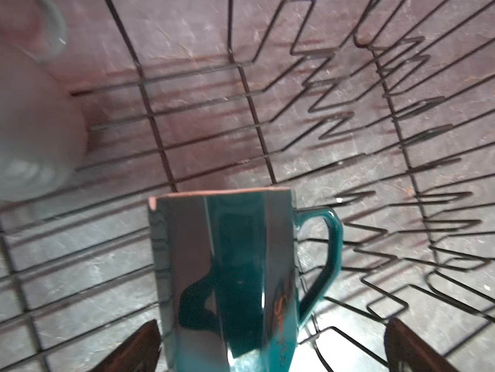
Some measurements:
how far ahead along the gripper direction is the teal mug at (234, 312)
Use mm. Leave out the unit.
9
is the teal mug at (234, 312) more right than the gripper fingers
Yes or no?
no
